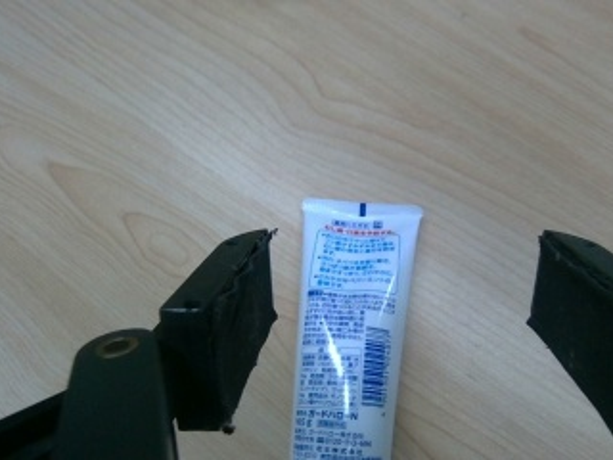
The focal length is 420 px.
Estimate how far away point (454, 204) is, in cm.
22.1
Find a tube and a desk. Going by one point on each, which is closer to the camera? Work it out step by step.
Tube: at (355, 324), depth ≈ 18.3 cm
Desk: at (556, 106), depth ≈ 23.5 cm
Comparison: 18.3 < 23.5
Closer: tube
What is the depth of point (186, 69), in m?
0.246
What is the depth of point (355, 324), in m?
0.183
